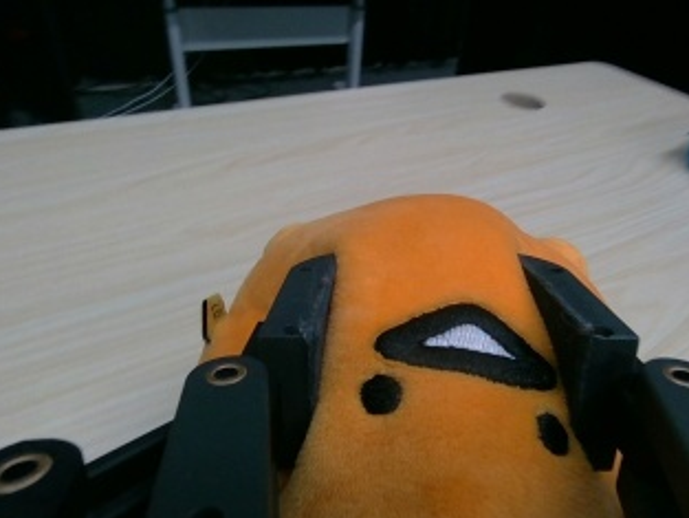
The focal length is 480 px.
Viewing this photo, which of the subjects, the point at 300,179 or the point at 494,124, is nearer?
the point at 300,179

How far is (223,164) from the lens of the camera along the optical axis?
0.373 m

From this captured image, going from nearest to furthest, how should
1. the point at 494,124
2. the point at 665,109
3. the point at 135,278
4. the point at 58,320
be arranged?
the point at 58,320 → the point at 135,278 → the point at 494,124 → the point at 665,109

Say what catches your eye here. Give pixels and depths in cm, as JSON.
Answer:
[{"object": "plush", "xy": [434, 360], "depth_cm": 7.9}]

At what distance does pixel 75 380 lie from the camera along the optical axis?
221 millimetres

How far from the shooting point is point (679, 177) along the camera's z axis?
40.4cm

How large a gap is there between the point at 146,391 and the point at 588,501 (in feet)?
0.644

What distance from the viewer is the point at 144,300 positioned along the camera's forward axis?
259mm

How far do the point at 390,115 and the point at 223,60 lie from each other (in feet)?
6.609

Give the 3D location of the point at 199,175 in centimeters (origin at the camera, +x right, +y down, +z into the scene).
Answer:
(-10.6, -6.1, 36.0)

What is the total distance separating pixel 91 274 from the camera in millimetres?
273

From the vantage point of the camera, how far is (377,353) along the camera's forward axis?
0.081 meters

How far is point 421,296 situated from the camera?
0.288 feet

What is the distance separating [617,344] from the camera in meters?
0.067

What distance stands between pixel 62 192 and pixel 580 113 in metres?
0.494

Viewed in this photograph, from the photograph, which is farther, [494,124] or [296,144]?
[494,124]

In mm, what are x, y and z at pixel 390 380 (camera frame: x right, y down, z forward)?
(8, 20, 77)

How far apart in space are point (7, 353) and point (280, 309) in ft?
0.686
